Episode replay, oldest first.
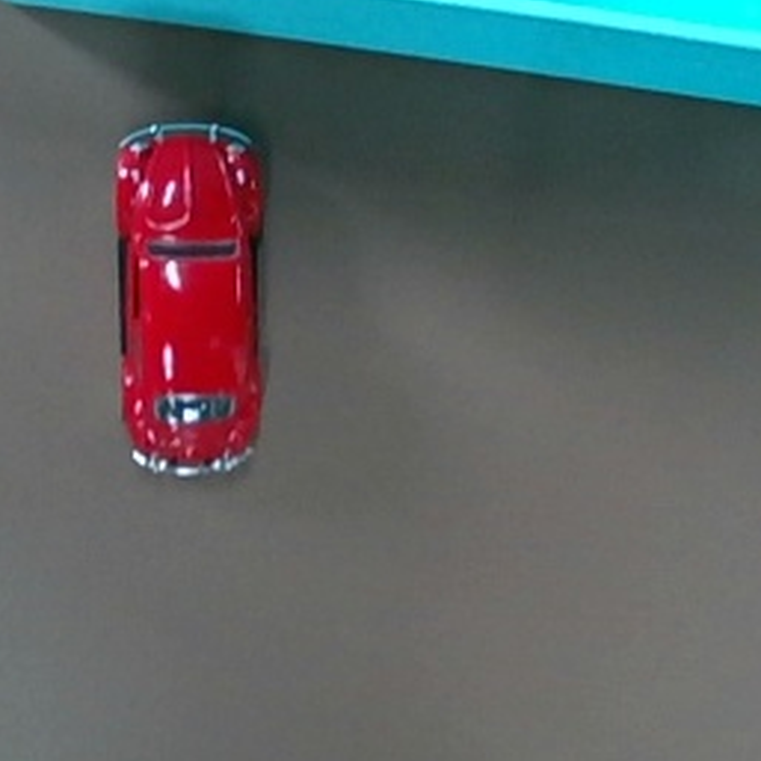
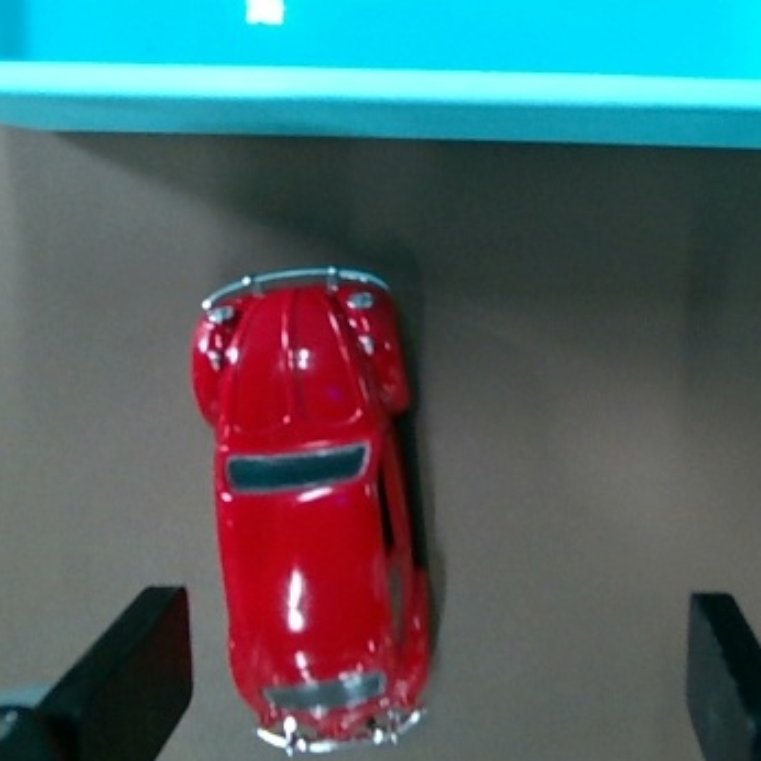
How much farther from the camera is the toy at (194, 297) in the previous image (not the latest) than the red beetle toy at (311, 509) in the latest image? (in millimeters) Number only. 180
